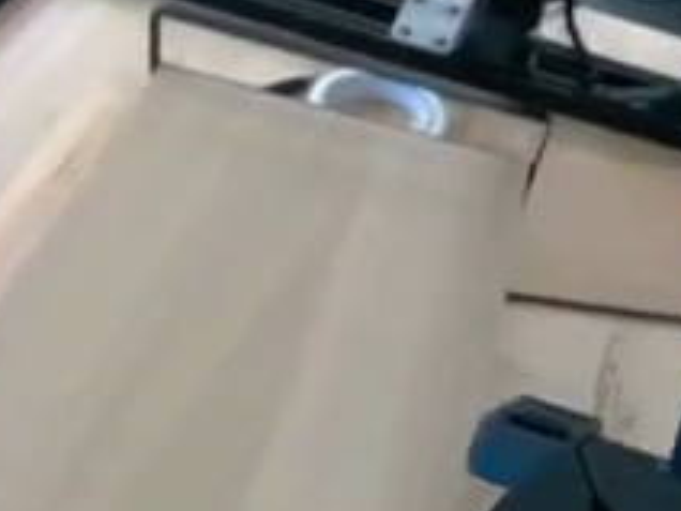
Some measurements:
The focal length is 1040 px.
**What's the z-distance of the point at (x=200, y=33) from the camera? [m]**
Approximately 0.834 m

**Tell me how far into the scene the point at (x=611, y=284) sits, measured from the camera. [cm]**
Approximately 68.7 cm

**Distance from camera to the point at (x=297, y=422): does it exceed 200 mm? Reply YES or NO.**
YES

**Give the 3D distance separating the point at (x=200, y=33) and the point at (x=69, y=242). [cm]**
Approximately 41.8 cm

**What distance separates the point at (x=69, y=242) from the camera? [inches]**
Approximately 17.7 in

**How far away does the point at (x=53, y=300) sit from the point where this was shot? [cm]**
Approximately 42.4 cm

